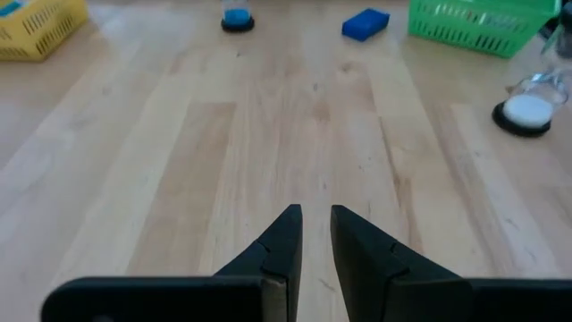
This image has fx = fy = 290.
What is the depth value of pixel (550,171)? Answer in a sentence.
From the viewpoint of this photo, pixel (550,171) is 0.235 metres away.
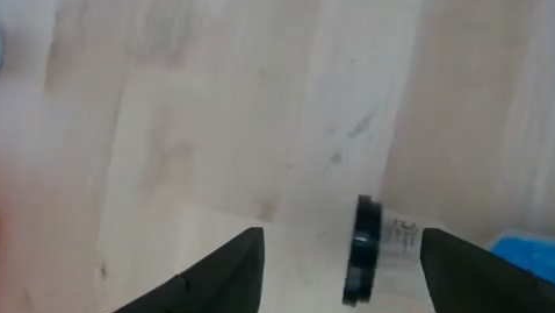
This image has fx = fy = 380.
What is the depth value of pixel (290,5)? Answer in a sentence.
From the viewpoint of this photo, pixel (290,5) is 0.181 metres away.
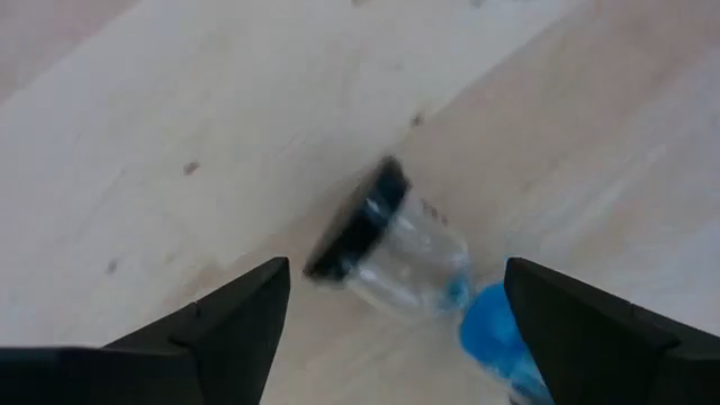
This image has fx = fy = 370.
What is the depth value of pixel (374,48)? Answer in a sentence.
From the viewpoint of this photo, pixel (374,48) is 0.132 metres away.
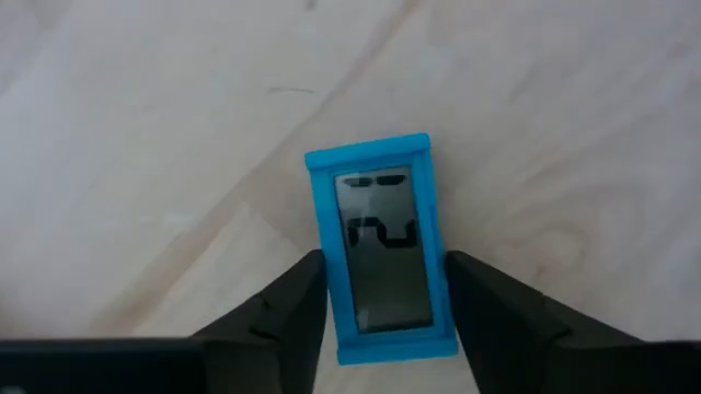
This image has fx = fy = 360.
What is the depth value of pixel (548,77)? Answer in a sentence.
From the viewpoint of this photo, pixel (548,77) is 0.093 metres away.
